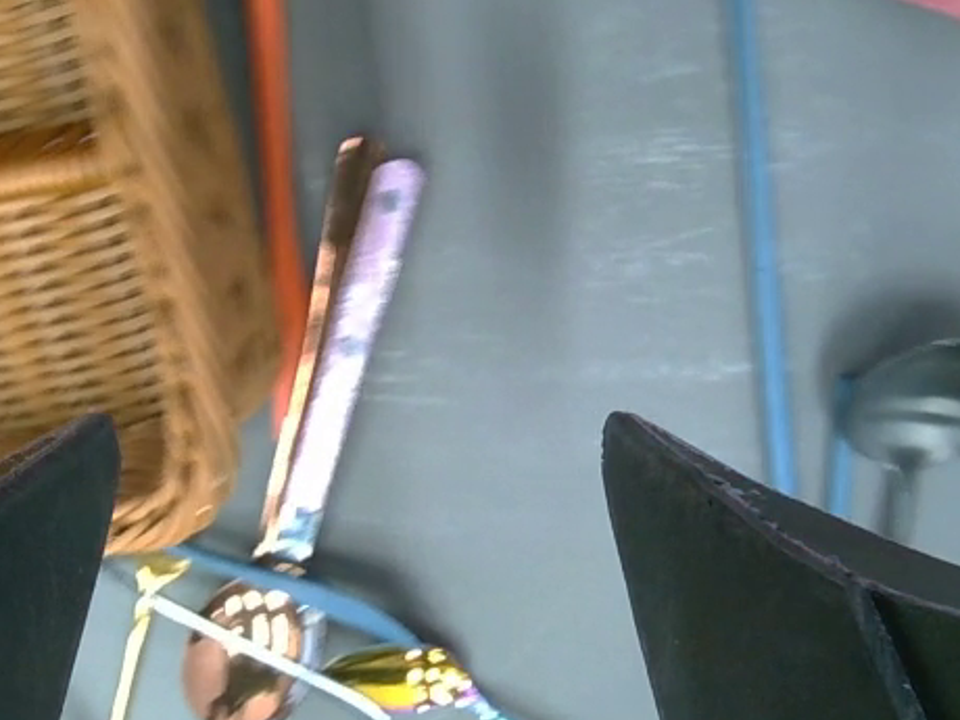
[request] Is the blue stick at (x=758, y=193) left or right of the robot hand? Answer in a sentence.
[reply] I'd say right.
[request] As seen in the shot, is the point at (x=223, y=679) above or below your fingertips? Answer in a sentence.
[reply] The point at (x=223, y=679) appears below the fingertips in the shot.
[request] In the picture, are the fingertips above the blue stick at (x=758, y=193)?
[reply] No.
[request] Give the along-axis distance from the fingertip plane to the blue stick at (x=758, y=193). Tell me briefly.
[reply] 9.1 centimeters more.
